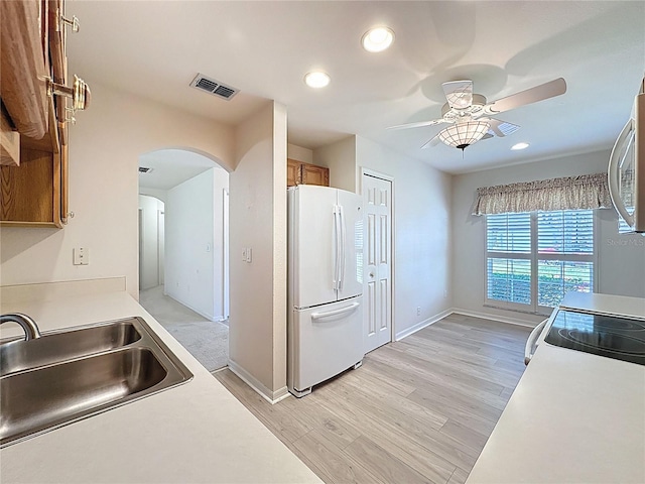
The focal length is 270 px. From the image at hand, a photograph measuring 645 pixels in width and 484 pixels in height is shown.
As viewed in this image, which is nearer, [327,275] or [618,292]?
[327,275]

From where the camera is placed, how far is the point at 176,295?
5887mm

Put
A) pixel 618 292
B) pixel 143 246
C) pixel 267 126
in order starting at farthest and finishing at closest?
pixel 143 246
pixel 618 292
pixel 267 126

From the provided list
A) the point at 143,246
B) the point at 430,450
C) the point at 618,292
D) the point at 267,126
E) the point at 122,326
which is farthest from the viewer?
the point at 143,246

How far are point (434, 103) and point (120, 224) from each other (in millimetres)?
2705

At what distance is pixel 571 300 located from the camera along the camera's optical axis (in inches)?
78.9

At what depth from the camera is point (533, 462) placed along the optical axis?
1.76 ft

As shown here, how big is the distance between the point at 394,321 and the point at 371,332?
0.50 metres

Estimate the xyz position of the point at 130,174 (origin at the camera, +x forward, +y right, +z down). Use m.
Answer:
(2.10, -1.48, -0.52)

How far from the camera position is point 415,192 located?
4.05 m

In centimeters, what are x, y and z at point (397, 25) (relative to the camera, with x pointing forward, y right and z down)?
(147, 41, -117)

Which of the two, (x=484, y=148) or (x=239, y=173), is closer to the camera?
(x=239, y=173)

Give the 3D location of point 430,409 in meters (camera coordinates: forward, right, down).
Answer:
(2.18, 0.87, 1.35)

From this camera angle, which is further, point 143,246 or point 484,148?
point 143,246

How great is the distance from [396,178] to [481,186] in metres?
2.03

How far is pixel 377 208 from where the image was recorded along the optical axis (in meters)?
3.39

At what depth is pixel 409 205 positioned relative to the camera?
12.9 ft

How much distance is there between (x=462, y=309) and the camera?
4.95m

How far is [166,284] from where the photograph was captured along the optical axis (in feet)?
21.2

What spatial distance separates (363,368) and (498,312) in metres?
3.02

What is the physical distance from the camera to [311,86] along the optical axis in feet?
6.77

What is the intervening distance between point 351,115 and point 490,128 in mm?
1180

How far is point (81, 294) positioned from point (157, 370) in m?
1.42
